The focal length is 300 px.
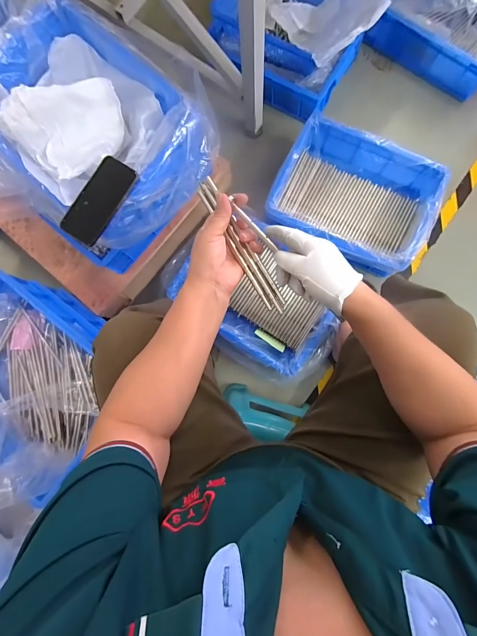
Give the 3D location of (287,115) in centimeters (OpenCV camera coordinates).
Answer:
(15.7, -64.9, 94.6)

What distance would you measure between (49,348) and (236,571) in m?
0.669

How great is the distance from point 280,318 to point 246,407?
274 mm

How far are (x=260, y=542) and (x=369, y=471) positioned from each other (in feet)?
1.042

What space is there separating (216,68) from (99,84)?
1.276ft

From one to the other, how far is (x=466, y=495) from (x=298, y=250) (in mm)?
280

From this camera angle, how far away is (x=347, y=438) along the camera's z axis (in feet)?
1.504

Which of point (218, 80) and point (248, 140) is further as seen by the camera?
point (248, 140)

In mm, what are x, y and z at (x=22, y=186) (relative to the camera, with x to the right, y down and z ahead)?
(-444, -271, 609)

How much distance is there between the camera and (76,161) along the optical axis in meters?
0.553

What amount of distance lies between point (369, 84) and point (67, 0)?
0.913m

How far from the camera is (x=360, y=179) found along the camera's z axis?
2.875 feet

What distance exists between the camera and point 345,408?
47.1cm

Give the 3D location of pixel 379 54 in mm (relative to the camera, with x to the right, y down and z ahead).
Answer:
(458, -852, 958)

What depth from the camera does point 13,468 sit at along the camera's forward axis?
1.818 ft

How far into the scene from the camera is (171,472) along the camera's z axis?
15.14 inches

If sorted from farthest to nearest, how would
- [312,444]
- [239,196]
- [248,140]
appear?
[248,140] > [312,444] > [239,196]

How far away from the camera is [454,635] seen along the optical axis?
143mm

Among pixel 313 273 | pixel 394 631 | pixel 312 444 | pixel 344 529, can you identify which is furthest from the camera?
pixel 312 444

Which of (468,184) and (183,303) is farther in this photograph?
(468,184)

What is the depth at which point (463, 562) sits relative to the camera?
0.187 metres

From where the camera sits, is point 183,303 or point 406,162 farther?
point 406,162

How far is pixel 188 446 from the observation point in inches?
15.97
